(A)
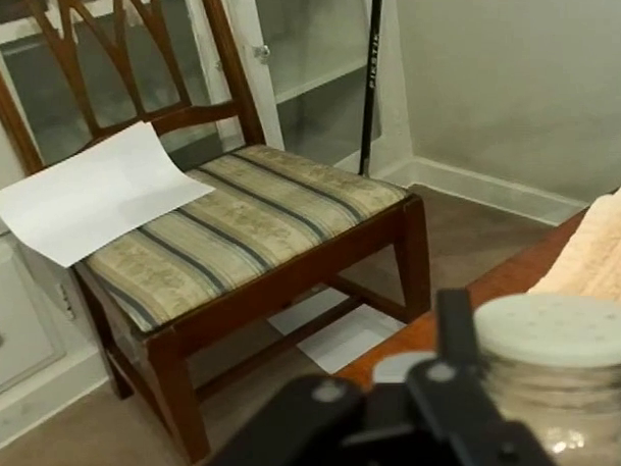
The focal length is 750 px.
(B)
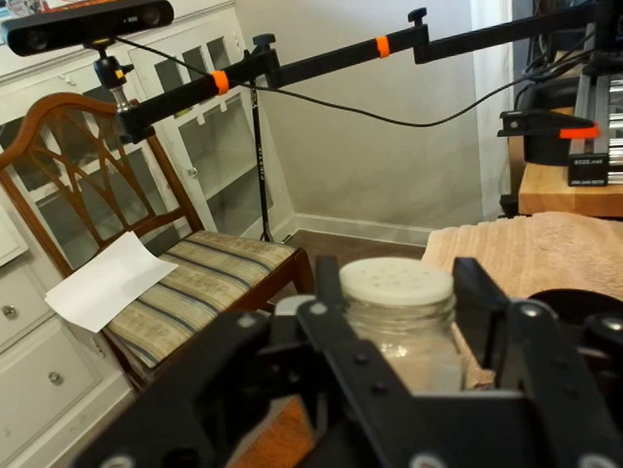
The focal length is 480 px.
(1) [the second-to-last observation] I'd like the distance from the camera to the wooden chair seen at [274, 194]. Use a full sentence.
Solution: From where the picture was taken, the wooden chair seen at [274, 194] is about 1.27 m away.
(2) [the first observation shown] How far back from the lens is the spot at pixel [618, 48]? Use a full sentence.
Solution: Judging by eye, the spot at pixel [618, 48] is 1.55 m from the camera.
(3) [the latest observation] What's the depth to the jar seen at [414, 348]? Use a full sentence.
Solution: The jar seen at [414, 348] lies at roughly 0.15 m from the camera.
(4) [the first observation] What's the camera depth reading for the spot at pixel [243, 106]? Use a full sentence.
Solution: The spot at pixel [243, 106] lies at roughly 1.50 m from the camera.
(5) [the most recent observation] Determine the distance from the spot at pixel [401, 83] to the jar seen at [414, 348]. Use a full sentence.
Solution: From the spot at pixel [401, 83] to the jar seen at [414, 348] it is 1.57 m.
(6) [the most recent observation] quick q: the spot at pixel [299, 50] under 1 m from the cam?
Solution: No.
